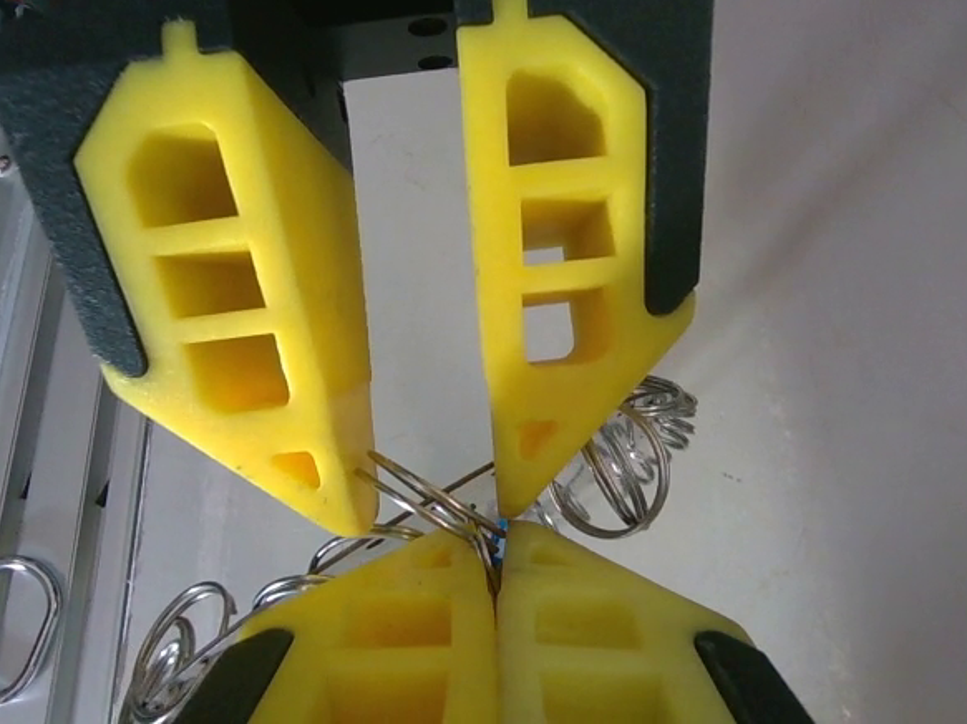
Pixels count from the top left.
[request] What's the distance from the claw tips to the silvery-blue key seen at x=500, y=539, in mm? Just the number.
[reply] 11
